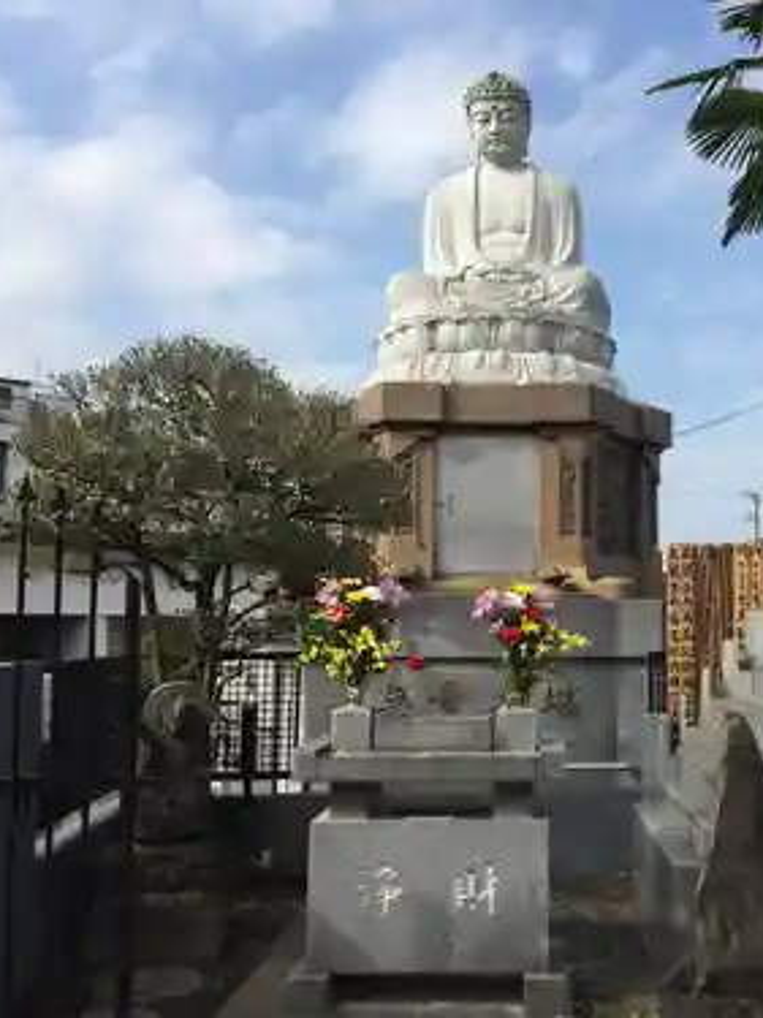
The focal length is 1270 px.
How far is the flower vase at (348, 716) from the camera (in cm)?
661.7
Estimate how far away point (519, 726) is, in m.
6.656
